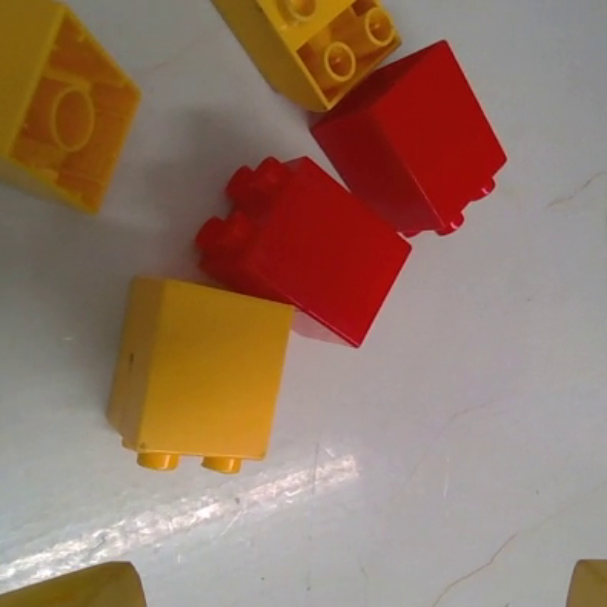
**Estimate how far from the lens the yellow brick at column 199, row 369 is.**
About 13.5 centimeters.

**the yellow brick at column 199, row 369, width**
About 4.0 centimeters.

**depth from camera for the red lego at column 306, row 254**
About 14.5 centimeters.

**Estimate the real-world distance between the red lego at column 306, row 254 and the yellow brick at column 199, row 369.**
About 3.8 centimeters.

